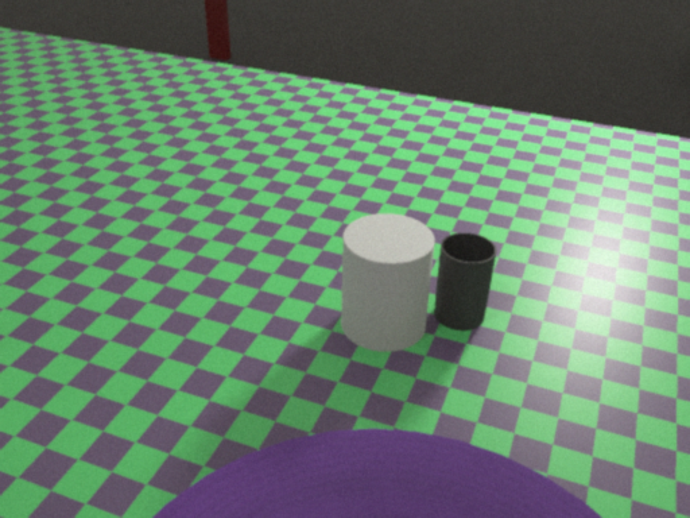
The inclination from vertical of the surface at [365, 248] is 90°.
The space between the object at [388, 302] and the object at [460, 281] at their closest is 0.007 m.
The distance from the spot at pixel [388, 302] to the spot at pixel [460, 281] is 0.046 m.
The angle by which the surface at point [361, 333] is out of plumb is 0°.
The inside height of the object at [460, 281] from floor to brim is 0.041 m.
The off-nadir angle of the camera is 55°.
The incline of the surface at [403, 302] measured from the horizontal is 90°.
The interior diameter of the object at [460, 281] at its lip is 0.030 m.
